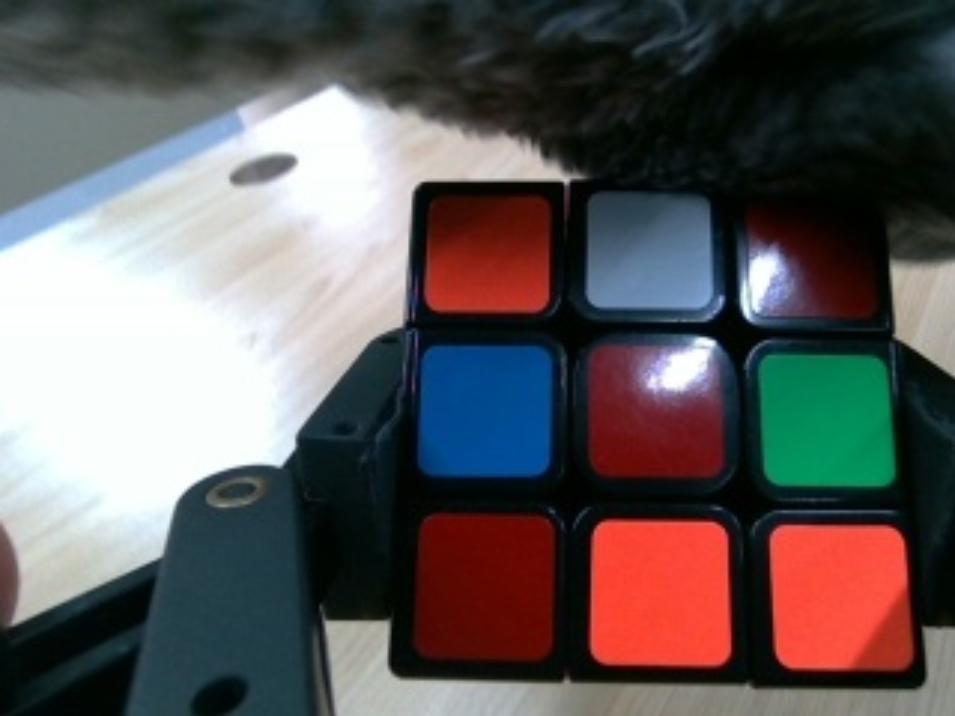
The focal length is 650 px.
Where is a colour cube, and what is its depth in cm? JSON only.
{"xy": [655, 514], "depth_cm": 7.6}
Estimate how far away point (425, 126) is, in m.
0.487
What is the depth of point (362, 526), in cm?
7.2
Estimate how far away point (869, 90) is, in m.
0.086
